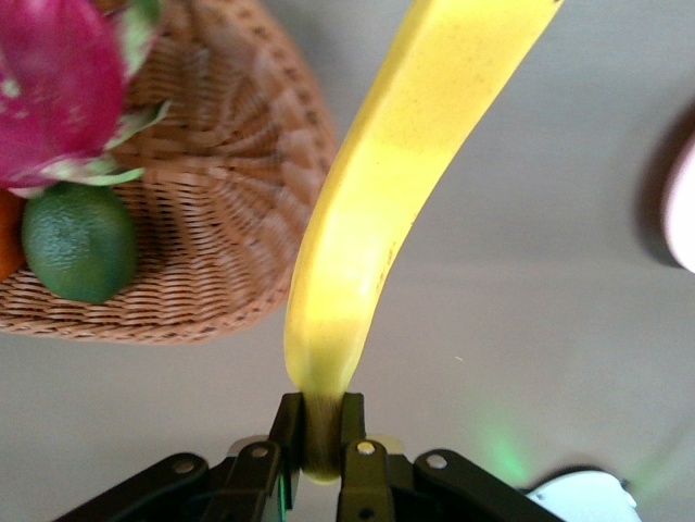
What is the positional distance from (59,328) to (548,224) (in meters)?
0.386

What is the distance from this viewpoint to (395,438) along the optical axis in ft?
1.599

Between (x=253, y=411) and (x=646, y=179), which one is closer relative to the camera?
(x=646, y=179)

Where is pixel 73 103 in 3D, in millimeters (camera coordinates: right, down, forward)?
(-121, -70, 182)

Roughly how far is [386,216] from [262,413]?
0.357 metres

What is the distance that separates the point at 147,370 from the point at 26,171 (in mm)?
251

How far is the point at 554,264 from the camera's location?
38.5 cm

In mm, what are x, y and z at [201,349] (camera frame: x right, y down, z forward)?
(-138, 81, 389)

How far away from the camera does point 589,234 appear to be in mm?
372

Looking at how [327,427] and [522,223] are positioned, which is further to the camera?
[522,223]

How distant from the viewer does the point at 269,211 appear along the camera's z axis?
30.1cm

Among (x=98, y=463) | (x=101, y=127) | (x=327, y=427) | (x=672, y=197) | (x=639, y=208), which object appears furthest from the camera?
(x=98, y=463)

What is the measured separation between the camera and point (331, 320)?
0.152 m

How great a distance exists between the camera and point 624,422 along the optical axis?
1.712ft

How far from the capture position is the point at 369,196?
0.483 ft

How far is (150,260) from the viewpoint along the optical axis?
1.028ft

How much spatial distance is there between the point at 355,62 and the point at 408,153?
0.170 meters
